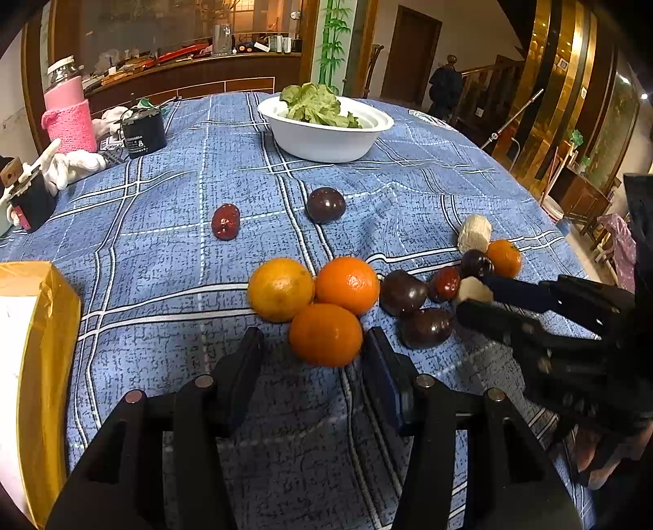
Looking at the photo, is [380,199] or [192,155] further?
[192,155]

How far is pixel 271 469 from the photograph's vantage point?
8.1cm

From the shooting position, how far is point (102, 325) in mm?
109

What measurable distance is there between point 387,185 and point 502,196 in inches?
8.24

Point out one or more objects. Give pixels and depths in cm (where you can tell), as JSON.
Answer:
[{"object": "blue checked tablecloth", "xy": [171, 253], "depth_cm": 14.8}, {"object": "pink bottle", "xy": [67, 109]}, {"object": "black jar", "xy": [144, 133], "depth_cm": 22.2}, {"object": "yellow box", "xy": [32, 367]}]

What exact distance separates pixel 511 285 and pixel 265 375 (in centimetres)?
16.0

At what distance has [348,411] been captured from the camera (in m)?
0.103

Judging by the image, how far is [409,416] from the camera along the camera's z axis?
62 mm

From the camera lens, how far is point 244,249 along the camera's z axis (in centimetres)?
15.9

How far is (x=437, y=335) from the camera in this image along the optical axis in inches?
4.58

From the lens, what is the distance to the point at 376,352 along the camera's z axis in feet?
0.313

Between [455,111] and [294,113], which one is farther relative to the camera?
[455,111]

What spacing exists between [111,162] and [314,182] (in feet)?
0.796

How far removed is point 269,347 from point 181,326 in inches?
1.94

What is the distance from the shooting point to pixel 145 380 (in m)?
0.095

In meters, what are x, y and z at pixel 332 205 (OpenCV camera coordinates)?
(0.014, -0.044, 0.176)

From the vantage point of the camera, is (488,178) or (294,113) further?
(488,178)

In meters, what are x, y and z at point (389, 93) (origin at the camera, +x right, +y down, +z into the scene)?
(1.355, -3.103, 3.553)
